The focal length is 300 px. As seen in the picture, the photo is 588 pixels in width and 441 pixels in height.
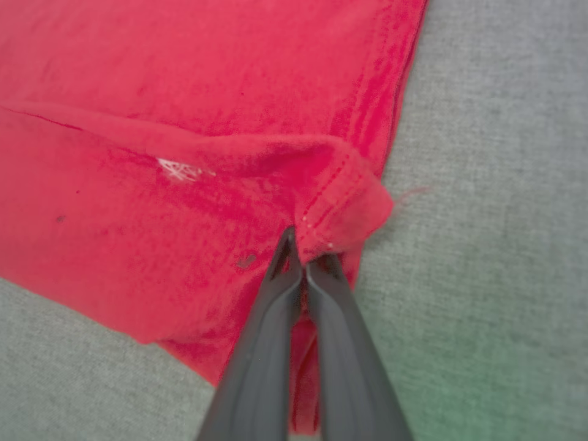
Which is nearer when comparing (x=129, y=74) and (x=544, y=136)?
(x=544, y=136)

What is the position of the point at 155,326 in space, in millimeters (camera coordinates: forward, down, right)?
(108, 38, -50)

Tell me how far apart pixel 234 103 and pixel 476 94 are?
9.0 centimetres

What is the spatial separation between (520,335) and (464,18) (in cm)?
11.2

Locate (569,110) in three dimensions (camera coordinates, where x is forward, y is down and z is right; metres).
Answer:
(0.092, -0.036, 0.089)

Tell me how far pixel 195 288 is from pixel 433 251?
3.22 inches

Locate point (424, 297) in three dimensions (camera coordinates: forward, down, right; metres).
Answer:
(0.091, 0.024, 0.040)

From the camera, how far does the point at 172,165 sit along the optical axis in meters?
0.12

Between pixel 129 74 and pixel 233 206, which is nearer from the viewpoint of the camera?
pixel 233 206

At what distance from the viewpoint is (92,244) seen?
12.4 cm

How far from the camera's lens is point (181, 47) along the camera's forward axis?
137 millimetres

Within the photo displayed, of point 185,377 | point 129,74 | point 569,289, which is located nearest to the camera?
point 569,289

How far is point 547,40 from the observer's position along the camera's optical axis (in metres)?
0.10

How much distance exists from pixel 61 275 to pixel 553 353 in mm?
178

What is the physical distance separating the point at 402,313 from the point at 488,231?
0.120 feet

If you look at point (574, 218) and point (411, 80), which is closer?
point (574, 218)

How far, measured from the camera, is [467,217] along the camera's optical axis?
9.2 cm

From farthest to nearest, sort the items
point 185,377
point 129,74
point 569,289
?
point 129,74, point 185,377, point 569,289

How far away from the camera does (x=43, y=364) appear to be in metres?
0.12

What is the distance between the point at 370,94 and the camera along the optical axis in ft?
0.35

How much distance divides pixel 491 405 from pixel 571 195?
67mm

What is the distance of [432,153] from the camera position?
9.9cm

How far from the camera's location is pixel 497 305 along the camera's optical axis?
86 millimetres
